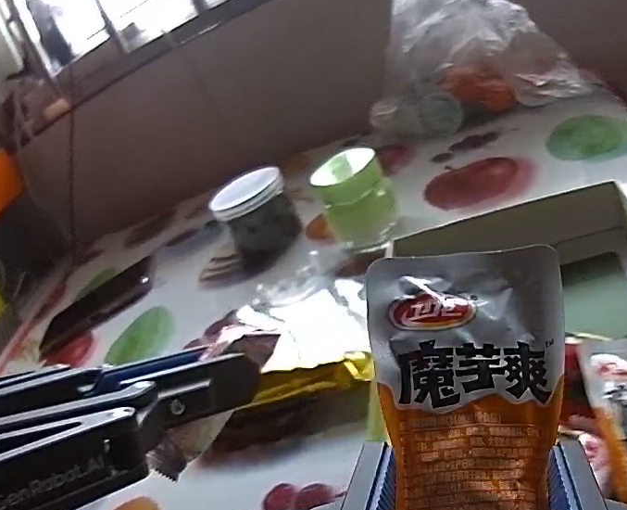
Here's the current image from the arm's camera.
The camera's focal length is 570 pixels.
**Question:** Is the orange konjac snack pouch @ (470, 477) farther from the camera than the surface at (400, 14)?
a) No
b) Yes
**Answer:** a

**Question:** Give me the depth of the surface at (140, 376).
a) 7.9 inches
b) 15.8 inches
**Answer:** a

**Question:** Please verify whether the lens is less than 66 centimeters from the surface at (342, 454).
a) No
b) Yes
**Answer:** b

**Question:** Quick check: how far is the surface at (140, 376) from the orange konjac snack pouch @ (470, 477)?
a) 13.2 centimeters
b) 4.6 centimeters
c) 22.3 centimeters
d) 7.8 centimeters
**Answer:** a

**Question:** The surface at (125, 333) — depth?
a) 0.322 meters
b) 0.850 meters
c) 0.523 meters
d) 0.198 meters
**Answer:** c

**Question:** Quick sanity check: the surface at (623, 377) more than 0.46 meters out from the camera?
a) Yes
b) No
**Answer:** b

